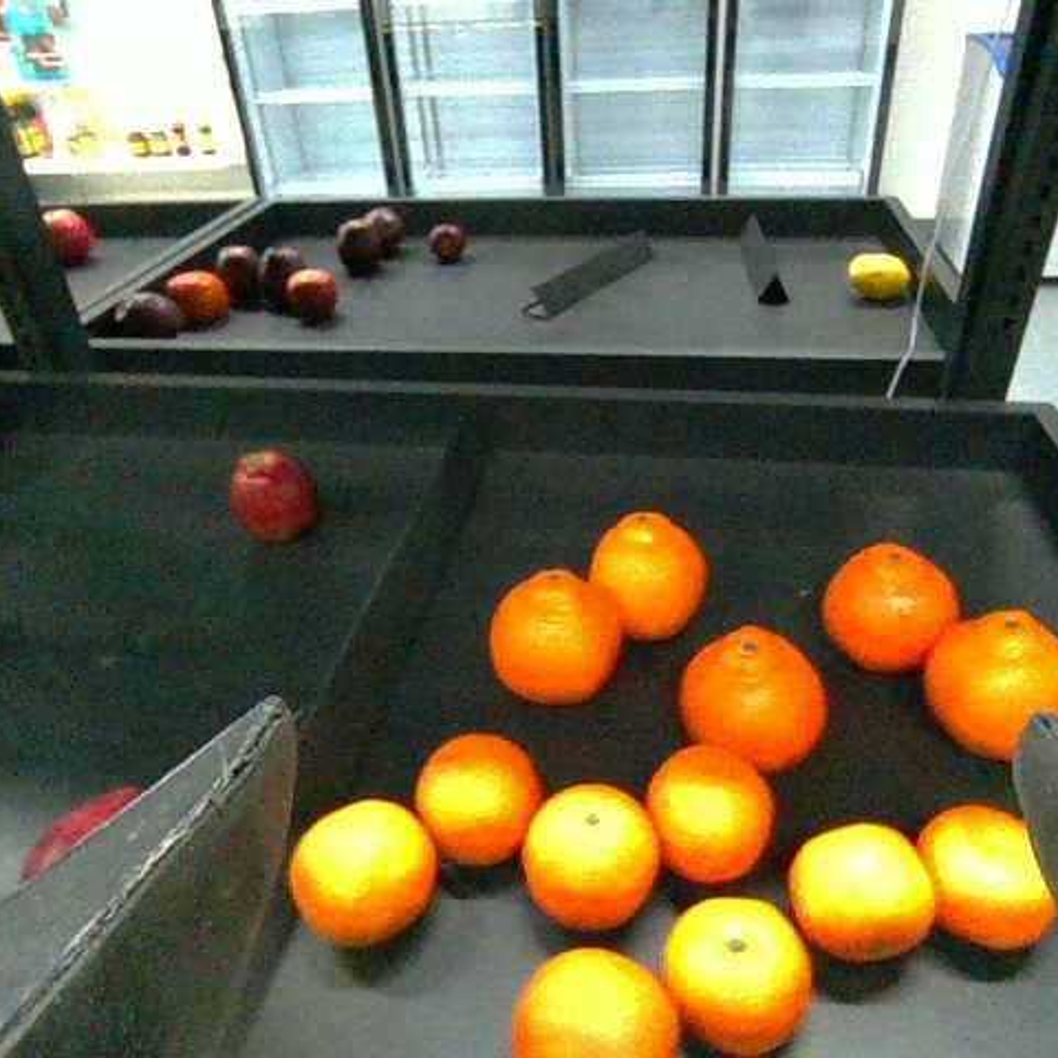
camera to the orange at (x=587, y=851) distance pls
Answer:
about 47.6 cm
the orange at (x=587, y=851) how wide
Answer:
about 7.8 cm
